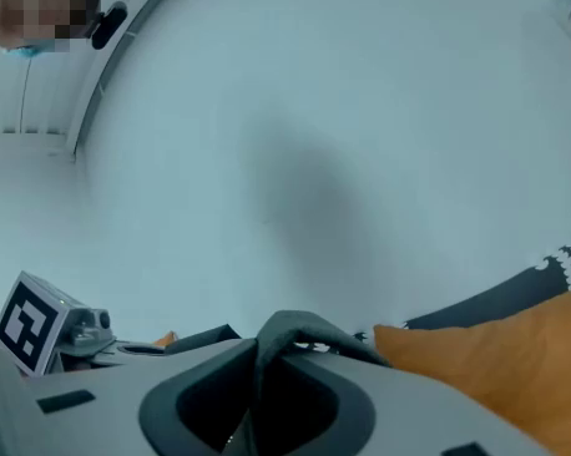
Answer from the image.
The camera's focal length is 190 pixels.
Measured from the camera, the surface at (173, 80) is 540 millimetres away.
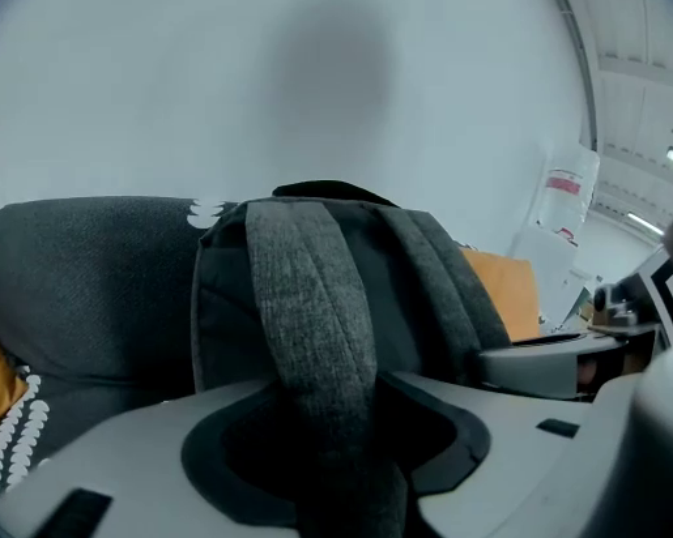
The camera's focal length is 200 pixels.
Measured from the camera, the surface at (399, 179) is 372 millimetres away.
